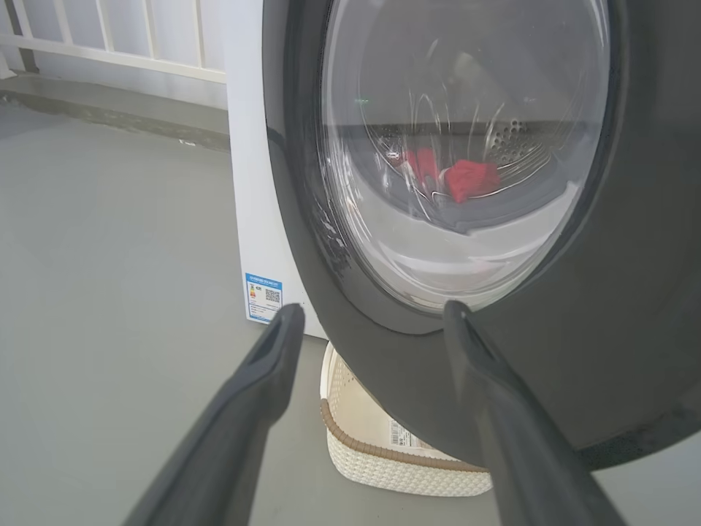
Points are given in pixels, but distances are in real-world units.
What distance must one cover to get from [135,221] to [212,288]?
1.014 ft

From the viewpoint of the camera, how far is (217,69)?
1.08 m

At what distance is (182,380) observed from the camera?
60.1 centimetres

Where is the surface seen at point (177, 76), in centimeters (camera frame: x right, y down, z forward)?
(-57.1, -61.5, 118.2)

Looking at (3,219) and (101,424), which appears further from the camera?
(3,219)

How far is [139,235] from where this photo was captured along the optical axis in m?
0.85

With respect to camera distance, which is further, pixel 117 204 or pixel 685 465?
pixel 117 204

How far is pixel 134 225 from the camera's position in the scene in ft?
2.87

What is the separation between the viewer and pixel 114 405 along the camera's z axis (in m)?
0.55

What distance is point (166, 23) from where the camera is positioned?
1.03m

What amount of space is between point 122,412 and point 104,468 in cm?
8.2

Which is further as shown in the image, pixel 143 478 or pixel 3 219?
pixel 3 219

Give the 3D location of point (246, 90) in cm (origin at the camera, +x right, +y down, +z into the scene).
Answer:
(-12.2, -20.2, 42.0)

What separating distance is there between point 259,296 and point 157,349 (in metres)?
0.20

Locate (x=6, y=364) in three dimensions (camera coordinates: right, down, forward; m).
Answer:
(-0.533, 0.158, 0.565)

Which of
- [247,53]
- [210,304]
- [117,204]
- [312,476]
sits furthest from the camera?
[117,204]

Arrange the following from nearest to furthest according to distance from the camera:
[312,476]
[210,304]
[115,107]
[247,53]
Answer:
1. [247,53]
2. [312,476]
3. [210,304]
4. [115,107]

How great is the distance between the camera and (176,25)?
1.02 metres

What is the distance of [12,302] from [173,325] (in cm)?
28.7

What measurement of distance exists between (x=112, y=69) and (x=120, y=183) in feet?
1.69

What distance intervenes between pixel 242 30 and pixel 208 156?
85.1cm

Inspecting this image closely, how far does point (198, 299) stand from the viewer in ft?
2.41

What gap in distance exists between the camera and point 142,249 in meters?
0.82
